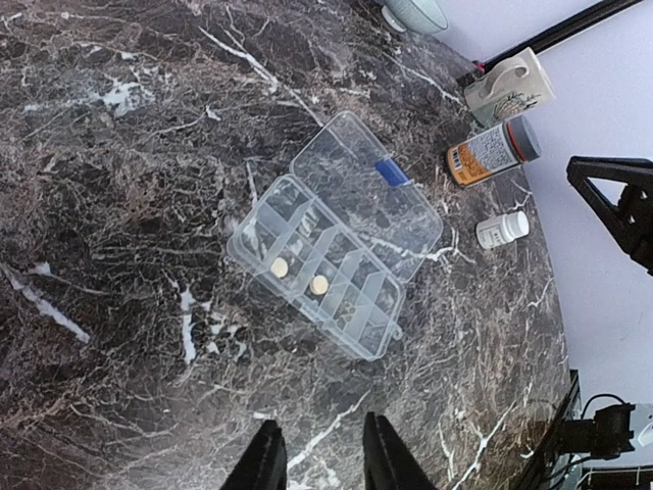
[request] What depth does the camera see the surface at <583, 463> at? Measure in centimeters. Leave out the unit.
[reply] 56
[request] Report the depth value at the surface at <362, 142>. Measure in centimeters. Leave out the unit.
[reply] 30
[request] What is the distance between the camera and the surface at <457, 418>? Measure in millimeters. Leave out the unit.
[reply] 293
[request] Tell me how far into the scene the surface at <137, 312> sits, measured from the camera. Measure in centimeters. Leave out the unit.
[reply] 16
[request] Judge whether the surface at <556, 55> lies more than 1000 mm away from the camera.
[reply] no
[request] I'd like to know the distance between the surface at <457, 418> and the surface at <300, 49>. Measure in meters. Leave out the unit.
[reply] 0.38
